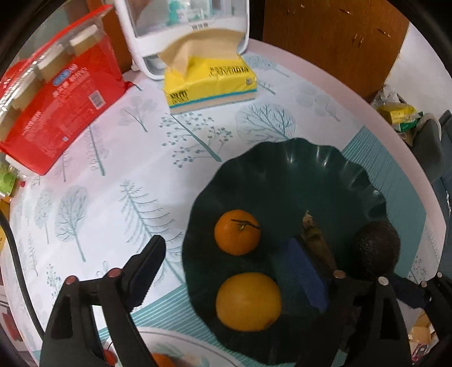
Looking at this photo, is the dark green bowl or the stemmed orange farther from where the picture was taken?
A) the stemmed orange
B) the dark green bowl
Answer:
B) the dark green bowl
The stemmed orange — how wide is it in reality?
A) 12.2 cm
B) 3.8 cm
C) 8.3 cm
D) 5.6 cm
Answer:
B) 3.8 cm
